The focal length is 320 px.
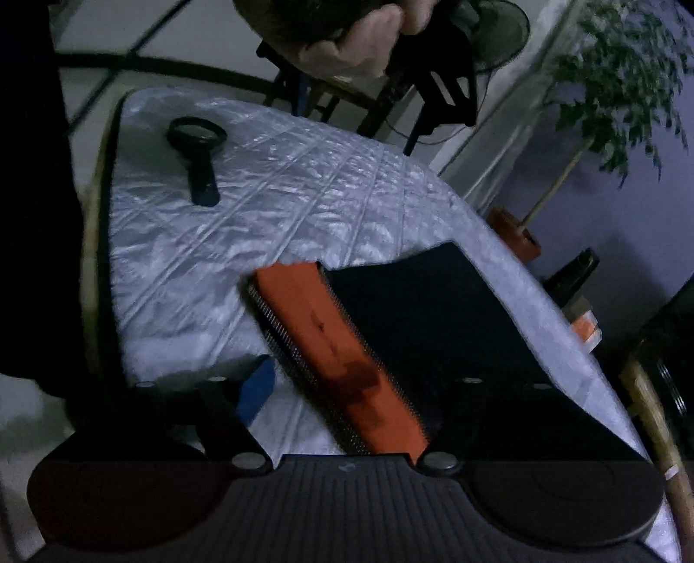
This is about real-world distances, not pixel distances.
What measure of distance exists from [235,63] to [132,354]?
2438mm

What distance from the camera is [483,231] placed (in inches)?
23.92

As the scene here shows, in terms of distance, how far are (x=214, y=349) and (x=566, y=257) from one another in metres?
1.436

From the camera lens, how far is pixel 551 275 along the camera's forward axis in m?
1.210

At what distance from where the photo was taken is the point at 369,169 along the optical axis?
0.520 metres

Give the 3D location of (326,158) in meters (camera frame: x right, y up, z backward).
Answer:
(-0.025, 0.199, -0.461)

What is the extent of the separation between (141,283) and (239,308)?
0.069m

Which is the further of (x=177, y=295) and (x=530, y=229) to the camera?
(x=530, y=229)

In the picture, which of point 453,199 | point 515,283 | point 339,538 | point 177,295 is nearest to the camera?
point 339,538

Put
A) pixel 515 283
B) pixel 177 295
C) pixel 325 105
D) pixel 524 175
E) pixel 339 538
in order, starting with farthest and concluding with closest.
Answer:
pixel 325 105 > pixel 524 175 > pixel 515 283 > pixel 177 295 > pixel 339 538

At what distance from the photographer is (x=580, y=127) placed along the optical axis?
37.50 inches

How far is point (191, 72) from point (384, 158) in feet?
6.548

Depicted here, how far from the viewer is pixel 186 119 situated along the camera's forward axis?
32.1cm

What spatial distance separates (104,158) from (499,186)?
133.1cm

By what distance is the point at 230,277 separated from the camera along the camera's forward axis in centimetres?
22.2

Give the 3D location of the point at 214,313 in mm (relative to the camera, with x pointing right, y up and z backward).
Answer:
(-82, -14, -196)

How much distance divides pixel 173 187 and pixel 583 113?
1218mm

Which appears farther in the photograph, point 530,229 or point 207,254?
point 530,229

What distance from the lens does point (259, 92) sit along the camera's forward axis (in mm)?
2086

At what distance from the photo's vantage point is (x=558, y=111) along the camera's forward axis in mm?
907

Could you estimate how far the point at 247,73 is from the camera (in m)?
1.921

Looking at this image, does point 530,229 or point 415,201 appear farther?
point 530,229

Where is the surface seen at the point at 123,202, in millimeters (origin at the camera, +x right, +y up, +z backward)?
(-176, 72, -212)
